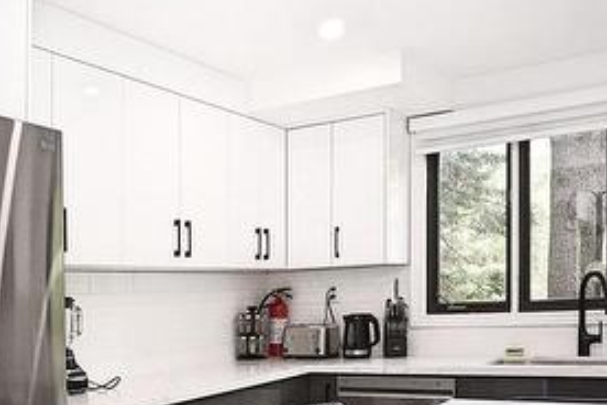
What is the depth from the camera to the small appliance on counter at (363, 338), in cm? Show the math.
Edges: (361, 312), (361, 358)
True size parallel to the image plane ≈ 25.1 cm
Size in pixels = 358 − 312 = 46 px
Focal length ≈ 730 px
Depth = focal length × true size / size in pixels = 730 × 25.1 / 46 = 398.3 cm
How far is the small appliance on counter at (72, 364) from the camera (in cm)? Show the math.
Edges: (72, 297), (78, 393)
True size parallel to the image plane ≈ 39.4 cm
Size in pixels = √((78 − 72)² + (393 − 297)²) = 96 px
Depth = focal length × true size / size in pixels = 730 × 39.4 / 96 = 299.6 cm
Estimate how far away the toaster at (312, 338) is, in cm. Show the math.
Edges: (283, 340), (340, 340)
True size parallel to the image plane ≈ 31.1 cm
Size in pixels = 340 − 283 = 57 px
Depth = focal length × true size / size in pixels = 730 × 31.1 / 57 = 398.3 cm
